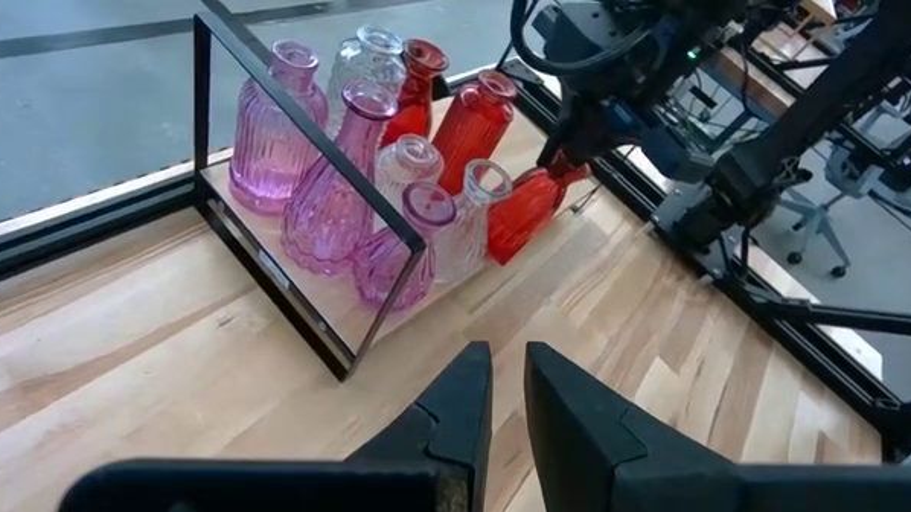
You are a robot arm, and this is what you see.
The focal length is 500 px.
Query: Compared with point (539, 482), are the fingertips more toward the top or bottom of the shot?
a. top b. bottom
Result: a.
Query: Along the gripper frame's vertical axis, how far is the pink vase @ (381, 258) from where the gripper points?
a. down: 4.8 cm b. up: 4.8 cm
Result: a.
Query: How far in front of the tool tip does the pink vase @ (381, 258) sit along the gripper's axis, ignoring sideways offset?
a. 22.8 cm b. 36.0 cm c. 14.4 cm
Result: a.
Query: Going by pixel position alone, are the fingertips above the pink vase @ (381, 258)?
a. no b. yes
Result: a.
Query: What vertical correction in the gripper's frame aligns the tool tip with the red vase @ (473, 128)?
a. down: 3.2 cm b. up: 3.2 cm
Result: b.
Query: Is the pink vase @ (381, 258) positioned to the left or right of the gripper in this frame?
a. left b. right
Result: a.
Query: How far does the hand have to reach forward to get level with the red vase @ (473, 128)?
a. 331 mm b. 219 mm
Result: a.
